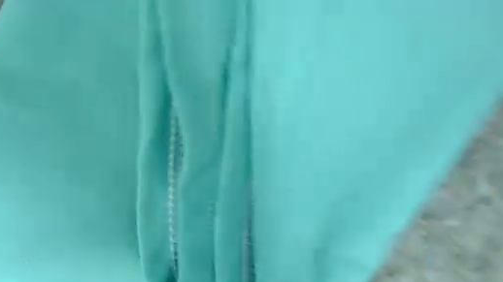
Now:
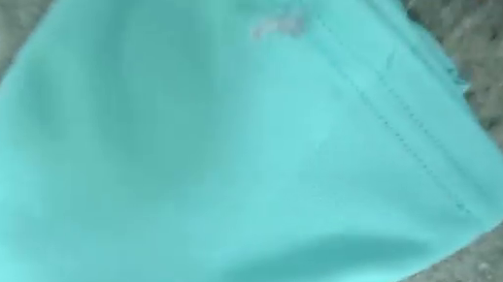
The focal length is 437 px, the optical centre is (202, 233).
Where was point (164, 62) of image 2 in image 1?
out of view
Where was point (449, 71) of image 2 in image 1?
out of view
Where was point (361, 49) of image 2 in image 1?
out of view
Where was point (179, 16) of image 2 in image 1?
out of view
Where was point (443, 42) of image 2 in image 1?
out of view
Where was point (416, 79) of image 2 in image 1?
out of view
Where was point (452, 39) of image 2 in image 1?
out of view
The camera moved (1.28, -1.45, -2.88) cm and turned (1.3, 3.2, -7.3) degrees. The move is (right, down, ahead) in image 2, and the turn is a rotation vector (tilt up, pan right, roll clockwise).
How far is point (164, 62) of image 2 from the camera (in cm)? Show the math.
Same point in image 1: out of view, so can't triangulate
Depth by eye ≈ 15.2 cm
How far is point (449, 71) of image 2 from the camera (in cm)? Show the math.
Same point in image 1: out of view, so can't triangulate
Depth by eye ≈ 15.3 cm
